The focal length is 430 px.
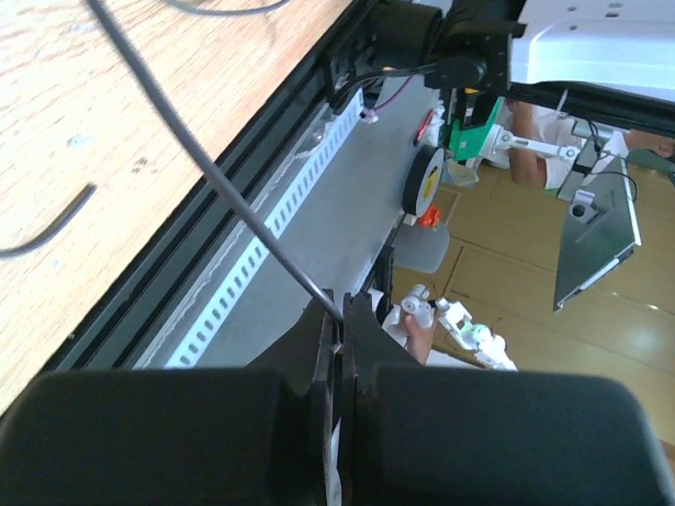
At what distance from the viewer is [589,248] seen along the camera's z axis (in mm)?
810

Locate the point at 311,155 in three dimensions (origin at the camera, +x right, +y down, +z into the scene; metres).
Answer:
(-0.025, -0.094, 0.414)

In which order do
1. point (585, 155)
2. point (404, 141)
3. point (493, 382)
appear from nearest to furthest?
point (493, 382), point (404, 141), point (585, 155)

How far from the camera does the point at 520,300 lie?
3570 mm

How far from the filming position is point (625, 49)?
0.318 m

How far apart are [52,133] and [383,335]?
17.8 cm

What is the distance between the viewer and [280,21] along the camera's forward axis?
0.306m

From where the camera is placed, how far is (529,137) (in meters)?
1.457

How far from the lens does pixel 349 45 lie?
39.0cm

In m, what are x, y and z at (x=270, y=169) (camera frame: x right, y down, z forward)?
(-0.056, -0.070, 0.361)

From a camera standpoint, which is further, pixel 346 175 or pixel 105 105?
pixel 346 175

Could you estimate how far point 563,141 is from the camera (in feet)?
4.677

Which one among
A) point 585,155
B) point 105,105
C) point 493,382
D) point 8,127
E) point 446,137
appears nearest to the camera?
point 493,382

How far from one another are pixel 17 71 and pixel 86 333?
0.460 ft

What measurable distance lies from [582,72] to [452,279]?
3.484 metres

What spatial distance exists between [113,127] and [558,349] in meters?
3.779

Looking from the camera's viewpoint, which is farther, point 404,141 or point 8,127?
point 404,141

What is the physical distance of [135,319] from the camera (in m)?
0.275

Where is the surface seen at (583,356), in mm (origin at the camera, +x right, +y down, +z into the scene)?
(1939, 814, 3354)

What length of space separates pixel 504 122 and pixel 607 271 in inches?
35.51

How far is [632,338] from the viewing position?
3361 millimetres

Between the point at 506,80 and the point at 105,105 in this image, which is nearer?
the point at 105,105

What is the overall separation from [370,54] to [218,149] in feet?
0.701
